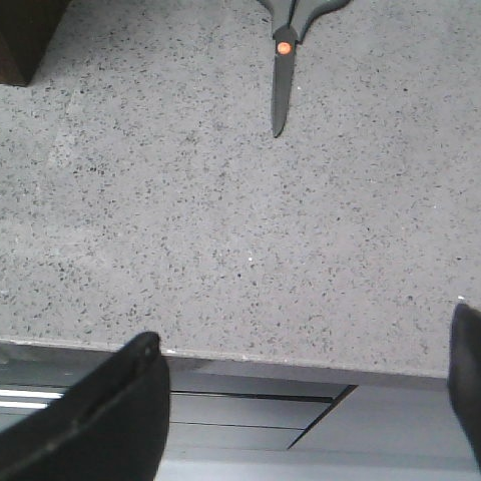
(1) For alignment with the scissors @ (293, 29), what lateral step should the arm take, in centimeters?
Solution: 1.3 cm left
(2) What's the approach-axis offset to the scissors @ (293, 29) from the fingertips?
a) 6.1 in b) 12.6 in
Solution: b) 12.6 in
